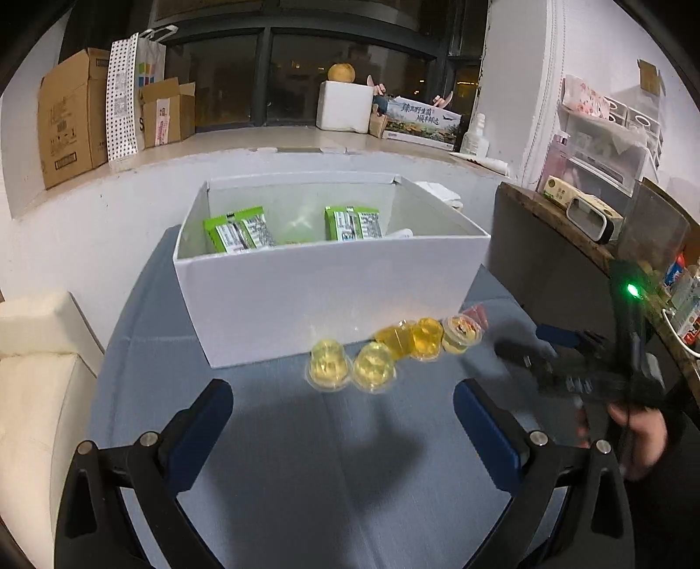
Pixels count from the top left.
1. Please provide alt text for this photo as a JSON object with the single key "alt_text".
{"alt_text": "A wide-angle view from a gripper facing a blue-grey covered table, with a large open white box holding green packets and several small clear cups with yellow contents in front of it."}
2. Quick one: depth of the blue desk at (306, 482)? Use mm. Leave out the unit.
165
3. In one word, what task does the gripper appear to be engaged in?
Sorting
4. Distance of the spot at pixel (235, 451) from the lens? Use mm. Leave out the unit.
173
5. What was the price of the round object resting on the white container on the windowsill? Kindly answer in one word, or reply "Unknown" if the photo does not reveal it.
Unknown
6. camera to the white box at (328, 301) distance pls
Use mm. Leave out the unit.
218
